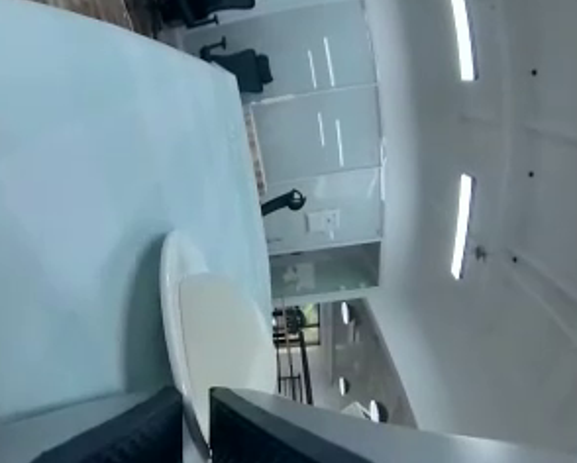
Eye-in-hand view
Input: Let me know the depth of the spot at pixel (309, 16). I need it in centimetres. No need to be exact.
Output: Around 313 cm.
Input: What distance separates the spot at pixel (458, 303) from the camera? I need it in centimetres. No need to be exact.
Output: Somewhere near 424 cm.
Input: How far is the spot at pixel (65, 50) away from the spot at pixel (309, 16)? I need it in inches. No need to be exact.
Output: approx 154 in
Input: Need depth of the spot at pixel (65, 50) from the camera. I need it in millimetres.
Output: That's 79 mm.
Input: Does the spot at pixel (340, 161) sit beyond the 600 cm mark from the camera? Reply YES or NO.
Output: NO
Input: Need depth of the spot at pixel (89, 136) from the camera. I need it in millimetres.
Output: Close to 91 mm.
